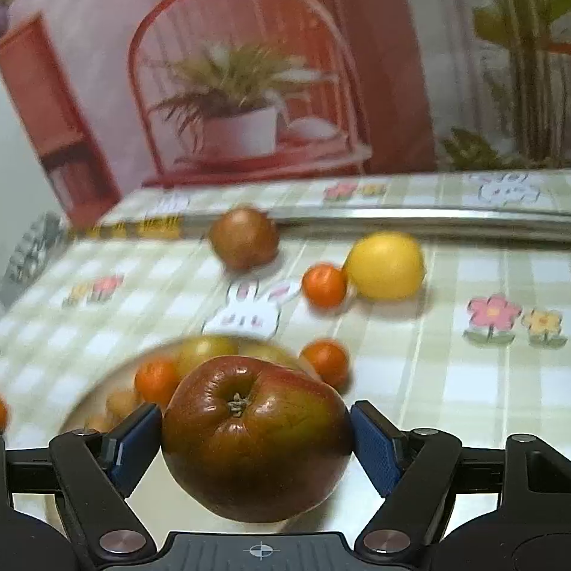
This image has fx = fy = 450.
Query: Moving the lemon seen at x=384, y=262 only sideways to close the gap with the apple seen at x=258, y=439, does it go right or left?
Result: left
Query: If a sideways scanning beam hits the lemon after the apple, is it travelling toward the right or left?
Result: right
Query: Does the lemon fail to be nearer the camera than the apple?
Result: yes
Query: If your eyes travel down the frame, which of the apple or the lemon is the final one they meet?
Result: the apple
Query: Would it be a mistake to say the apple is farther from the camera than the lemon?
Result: yes
